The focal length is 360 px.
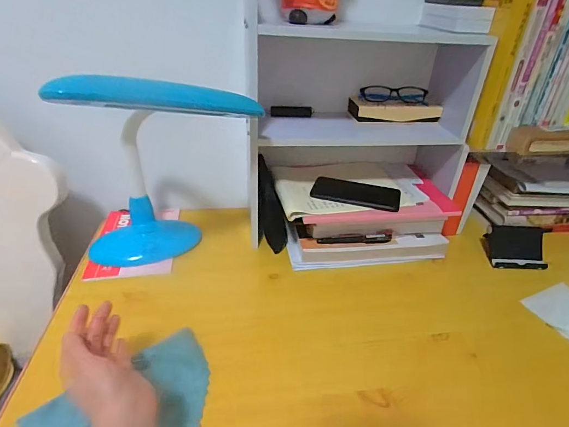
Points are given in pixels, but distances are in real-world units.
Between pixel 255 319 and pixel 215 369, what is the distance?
10.0 cm

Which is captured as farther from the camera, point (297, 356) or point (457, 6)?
point (457, 6)

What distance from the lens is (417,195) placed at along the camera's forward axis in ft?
2.183

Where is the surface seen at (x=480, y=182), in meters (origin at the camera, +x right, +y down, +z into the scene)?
(0.386, -0.062, 0.691)

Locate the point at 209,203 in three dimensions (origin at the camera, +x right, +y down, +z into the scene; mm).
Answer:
(-166, -22, 805)

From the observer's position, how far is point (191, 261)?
2.140 feet

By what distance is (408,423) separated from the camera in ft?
1.372

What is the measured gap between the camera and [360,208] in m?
0.634

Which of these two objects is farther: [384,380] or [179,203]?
[179,203]

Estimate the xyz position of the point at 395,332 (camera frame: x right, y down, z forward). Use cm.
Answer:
(17.1, 18.2, 54.1)

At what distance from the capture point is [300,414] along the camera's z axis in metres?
0.435

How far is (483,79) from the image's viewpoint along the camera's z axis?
1.879 ft

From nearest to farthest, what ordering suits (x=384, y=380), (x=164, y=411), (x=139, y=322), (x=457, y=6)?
(x=164, y=411) < (x=384, y=380) < (x=139, y=322) < (x=457, y=6)

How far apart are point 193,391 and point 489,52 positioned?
2.142 ft

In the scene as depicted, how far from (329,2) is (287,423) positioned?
0.574 metres

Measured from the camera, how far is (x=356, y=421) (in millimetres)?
424

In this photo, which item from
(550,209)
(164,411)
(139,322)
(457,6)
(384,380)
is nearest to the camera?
(164,411)

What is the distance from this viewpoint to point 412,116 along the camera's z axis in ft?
2.198

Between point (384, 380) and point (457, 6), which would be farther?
point (457, 6)

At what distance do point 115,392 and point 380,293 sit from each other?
0.424 metres

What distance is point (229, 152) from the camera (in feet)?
2.570

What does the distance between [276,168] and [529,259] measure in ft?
1.790

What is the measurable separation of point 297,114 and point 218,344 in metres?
0.432
